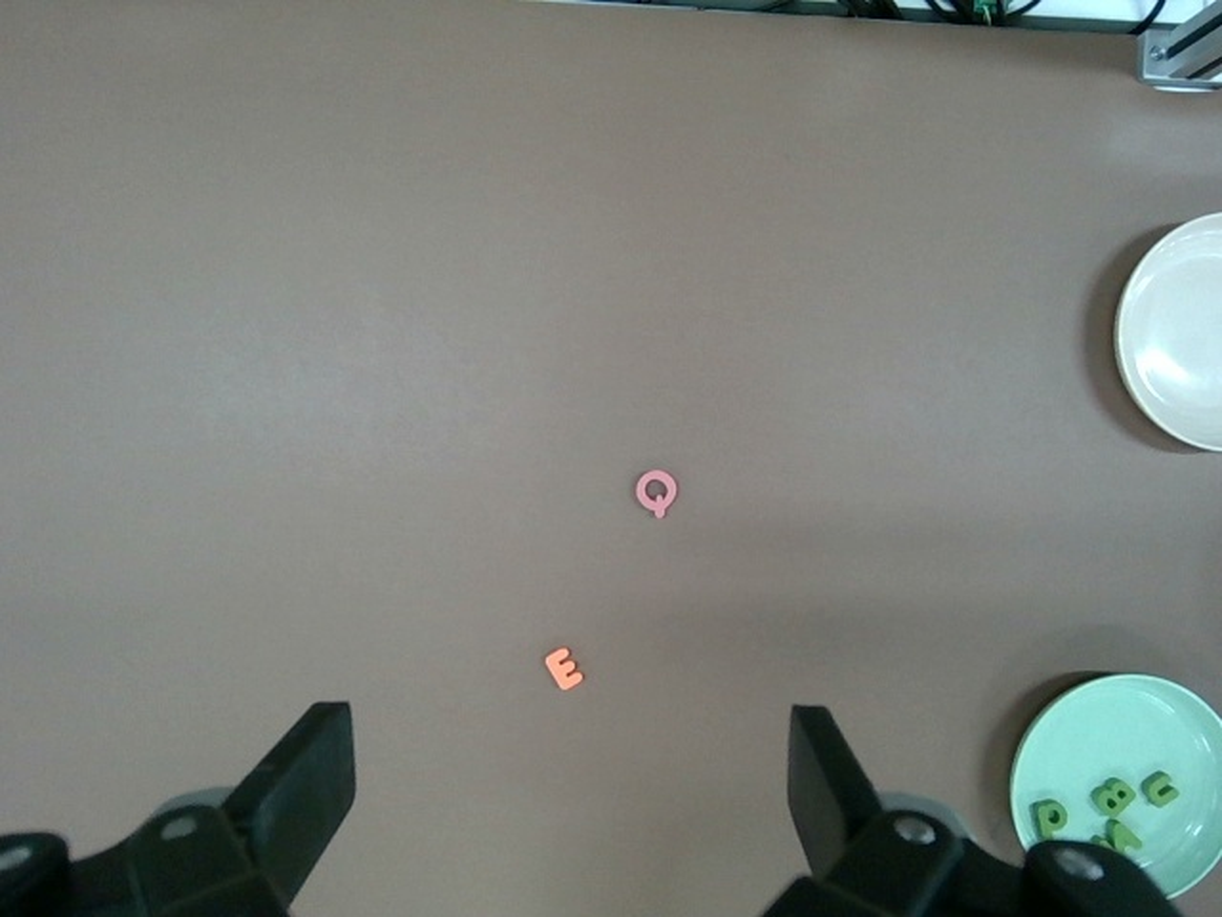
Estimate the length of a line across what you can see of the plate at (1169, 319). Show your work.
Actual size ≈ 16.2 cm
Opposite edges: (1168, 235), (1168, 430)
Size in the image = 430 - 235 = 195 px
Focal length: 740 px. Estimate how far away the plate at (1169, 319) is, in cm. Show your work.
Distance = focal length * actual size / size in the image = 740 * 16.2 / 195 = 61.5 cm
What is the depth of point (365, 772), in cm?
61.4
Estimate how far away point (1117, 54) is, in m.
0.63
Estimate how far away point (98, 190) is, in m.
0.59
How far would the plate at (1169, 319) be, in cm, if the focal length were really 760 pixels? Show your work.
Distance = focal length * actual size / size in the image = 760 * 16.2 / 195 = 63.1 cm
